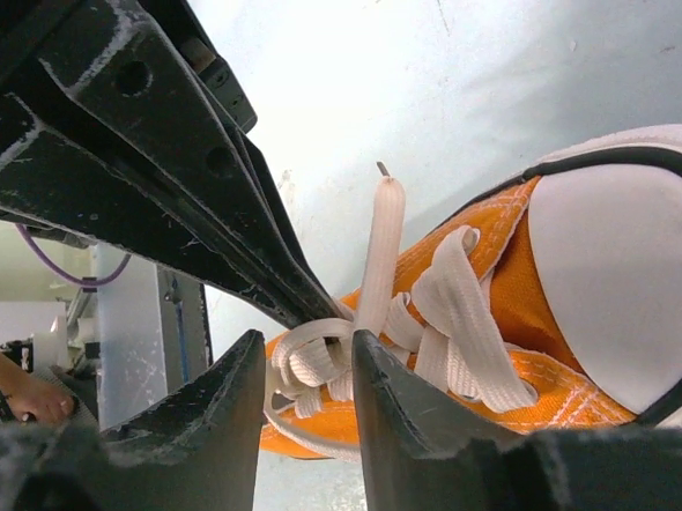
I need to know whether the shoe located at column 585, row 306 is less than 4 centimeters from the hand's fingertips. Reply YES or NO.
NO
